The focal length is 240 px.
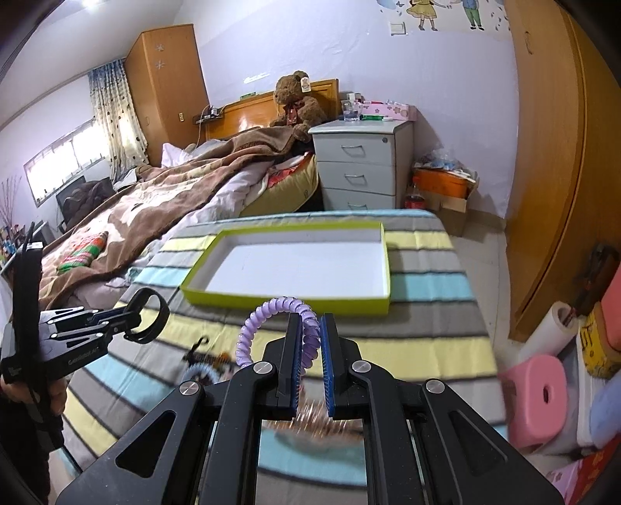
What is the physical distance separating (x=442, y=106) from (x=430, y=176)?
43.4 cm

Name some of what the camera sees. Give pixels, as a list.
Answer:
- purple coil hair tie [272, 311]

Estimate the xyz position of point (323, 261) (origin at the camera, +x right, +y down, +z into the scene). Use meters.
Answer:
(0.021, 0.001, 0.347)

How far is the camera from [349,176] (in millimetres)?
1043

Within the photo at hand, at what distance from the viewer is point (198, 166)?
125.0 cm

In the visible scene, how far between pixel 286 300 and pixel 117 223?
1.189 metres

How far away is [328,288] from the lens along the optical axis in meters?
0.304

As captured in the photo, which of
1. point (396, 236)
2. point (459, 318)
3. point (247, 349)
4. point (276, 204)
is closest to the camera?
point (247, 349)

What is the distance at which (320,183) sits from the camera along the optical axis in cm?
116.1

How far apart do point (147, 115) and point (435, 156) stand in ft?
8.476

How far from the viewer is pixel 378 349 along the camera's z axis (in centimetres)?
22.6

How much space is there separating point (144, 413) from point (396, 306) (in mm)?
327

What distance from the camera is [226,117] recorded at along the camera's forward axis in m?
1.738

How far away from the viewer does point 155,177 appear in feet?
4.575

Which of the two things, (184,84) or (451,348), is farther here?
(184,84)

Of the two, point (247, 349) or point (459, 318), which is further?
point (459, 318)

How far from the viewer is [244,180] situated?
885mm

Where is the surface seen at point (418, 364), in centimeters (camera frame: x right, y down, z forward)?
(10.8, 10.2, 20.1)
